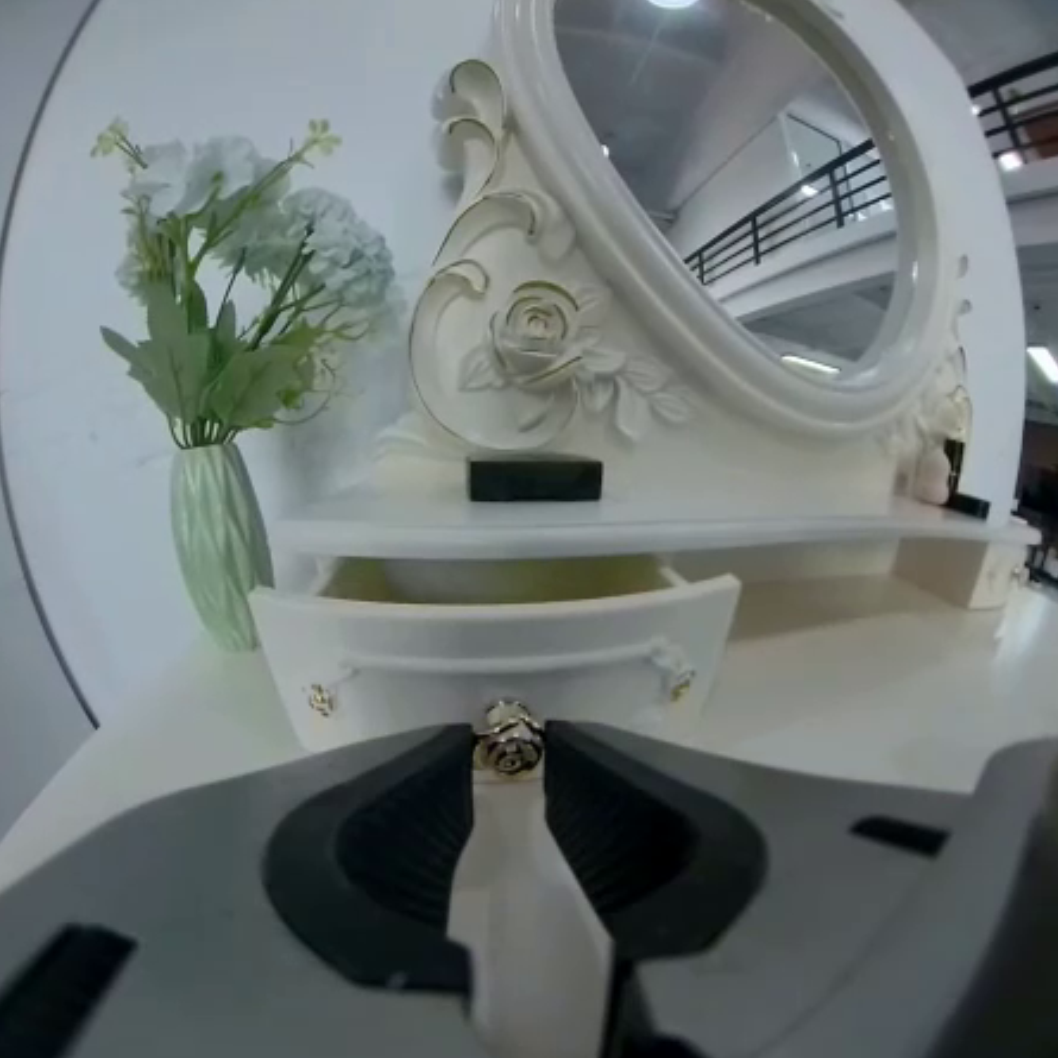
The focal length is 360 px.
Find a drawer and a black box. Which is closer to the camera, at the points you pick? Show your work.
Drawer: at (500, 647), depth ≈ 10.6 cm
Black box: at (536, 481), depth ≈ 16.0 cm
Comparison: 10.6 < 16.0
Closer: drawer
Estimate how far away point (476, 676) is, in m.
0.107
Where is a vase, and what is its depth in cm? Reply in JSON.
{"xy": [219, 548], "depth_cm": 16.4}
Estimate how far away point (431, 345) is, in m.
0.216
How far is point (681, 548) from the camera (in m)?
0.132
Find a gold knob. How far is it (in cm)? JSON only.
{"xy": [505, 740], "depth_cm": 9.8}
